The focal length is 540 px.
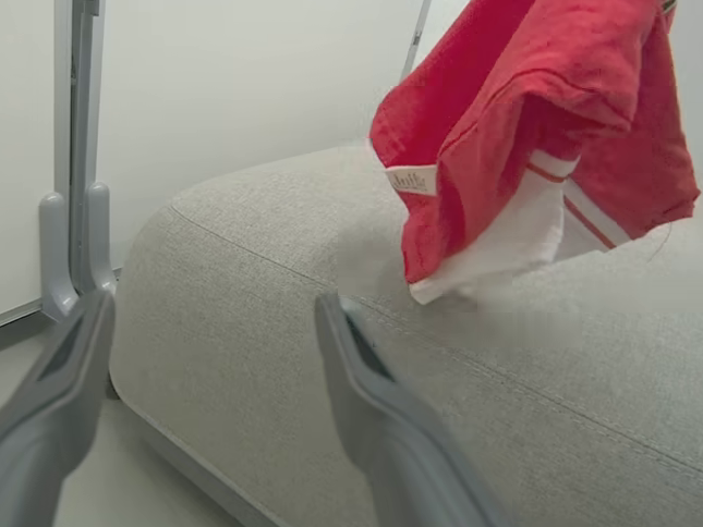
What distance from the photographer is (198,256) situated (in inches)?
17.51

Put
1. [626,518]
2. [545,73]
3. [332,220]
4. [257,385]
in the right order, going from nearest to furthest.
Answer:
[545,73]
[626,518]
[257,385]
[332,220]

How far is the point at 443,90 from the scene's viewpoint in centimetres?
32.2

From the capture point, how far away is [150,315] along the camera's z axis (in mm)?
473

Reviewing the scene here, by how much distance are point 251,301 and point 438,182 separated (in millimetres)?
187

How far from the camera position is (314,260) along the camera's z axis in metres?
0.423

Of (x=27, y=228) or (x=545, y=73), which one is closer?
(x=545, y=73)

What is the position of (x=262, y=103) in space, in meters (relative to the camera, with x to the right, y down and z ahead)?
(-0.167, -0.304, 1.002)

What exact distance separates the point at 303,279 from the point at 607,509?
9.17 inches

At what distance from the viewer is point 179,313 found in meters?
0.451

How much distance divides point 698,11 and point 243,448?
4.239 ft

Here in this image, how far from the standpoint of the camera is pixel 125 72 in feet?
2.243

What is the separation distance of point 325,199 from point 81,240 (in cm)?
43.4

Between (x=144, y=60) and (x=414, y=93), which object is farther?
(x=144, y=60)

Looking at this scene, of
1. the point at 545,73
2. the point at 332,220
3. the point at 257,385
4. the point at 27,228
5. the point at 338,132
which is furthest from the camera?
the point at 338,132

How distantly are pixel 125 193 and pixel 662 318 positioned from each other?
67.6 centimetres

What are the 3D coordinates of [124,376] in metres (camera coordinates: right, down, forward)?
(-0.229, 0.116, 0.511)

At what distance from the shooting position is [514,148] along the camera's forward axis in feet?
0.870

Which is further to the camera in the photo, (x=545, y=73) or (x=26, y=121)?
(x=26, y=121)

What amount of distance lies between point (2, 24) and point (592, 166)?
57.1cm

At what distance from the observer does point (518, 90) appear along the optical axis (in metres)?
0.234

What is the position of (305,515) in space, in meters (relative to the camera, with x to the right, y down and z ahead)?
(-0.036, 0.204, 0.429)

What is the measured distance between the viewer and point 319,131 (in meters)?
1.258
